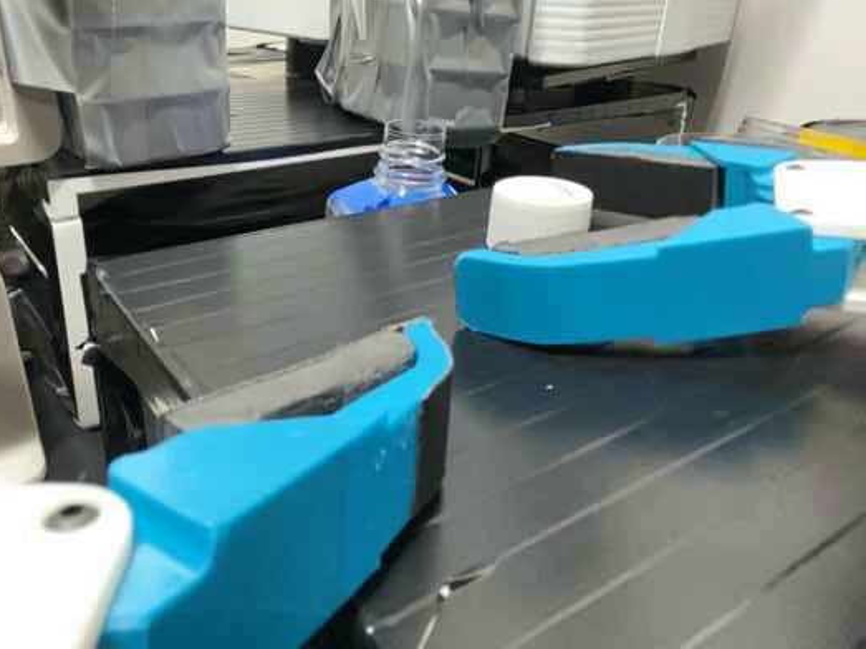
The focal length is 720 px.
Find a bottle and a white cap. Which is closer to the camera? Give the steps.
Bottle: at (408, 176), depth: about 37.2 cm
White cap: at (532, 209), depth: about 27.0 cm
Comparison: 27.0 < 37.2
Closer: white cap
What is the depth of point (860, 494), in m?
0.160
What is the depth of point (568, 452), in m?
0.171
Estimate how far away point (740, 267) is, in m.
0.187
